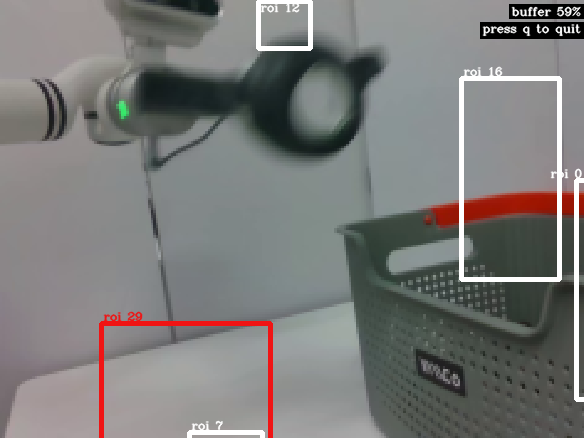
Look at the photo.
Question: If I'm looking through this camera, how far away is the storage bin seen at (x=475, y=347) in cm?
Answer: 35.9 cm.

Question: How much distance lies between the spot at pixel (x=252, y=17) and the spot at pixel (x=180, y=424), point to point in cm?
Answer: 62.0 cm.

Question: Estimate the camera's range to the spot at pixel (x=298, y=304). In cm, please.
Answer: 95.6 cm.

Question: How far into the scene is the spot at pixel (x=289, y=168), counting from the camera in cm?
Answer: 93.2 cm.

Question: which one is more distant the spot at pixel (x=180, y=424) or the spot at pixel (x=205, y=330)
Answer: The spot at pixel (x=205, y=330).

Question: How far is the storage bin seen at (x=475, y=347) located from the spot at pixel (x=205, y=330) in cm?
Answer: 62.5 cm.

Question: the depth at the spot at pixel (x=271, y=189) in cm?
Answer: 92.8 cm.

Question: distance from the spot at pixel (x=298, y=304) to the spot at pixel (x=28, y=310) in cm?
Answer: 42.3 cm.

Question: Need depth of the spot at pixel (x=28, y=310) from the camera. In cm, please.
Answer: 84.0 cm.

